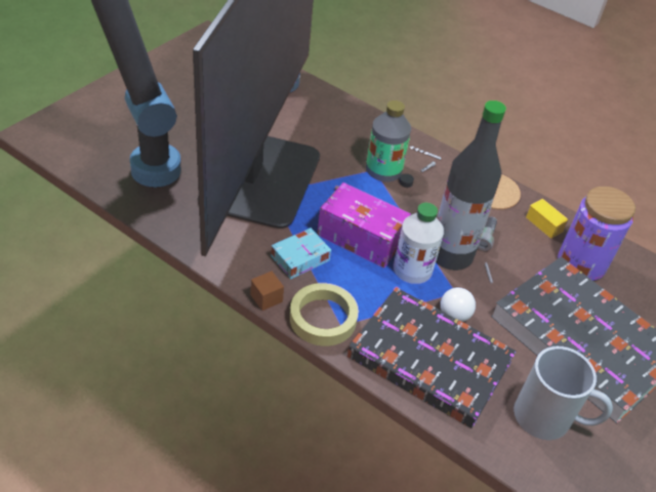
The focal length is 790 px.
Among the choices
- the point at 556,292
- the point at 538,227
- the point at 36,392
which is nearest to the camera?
the point at 556,292

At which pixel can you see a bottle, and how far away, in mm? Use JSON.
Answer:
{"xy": [470, 192], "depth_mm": 1159}

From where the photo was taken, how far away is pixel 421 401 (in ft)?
3.627

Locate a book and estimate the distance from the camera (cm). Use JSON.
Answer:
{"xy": [432, 356], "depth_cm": 112.7}

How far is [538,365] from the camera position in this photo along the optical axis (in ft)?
3.517

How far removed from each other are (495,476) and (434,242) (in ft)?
1.152

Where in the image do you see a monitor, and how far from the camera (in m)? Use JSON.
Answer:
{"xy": [244, 113], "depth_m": 1.151}

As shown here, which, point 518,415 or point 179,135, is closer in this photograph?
point 518,415

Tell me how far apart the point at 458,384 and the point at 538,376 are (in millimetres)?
121

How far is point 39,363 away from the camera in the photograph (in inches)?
71.79

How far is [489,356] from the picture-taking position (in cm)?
113.6

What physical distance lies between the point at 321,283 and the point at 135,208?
35.1cm

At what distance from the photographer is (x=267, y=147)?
56.66 inches

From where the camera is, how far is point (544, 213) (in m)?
1.352

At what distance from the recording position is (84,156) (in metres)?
1.393

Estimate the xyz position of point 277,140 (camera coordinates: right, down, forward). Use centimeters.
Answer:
(-9.4, -19.5, 145.4)

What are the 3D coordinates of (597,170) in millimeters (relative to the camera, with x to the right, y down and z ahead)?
(856, -240, 2498)

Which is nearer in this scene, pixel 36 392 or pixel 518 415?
pixel 518 415

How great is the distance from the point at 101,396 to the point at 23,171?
0.818m

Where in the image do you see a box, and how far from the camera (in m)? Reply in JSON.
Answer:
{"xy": [362, 224], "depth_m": 1.244}

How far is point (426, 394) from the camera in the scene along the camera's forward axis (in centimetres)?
109.1
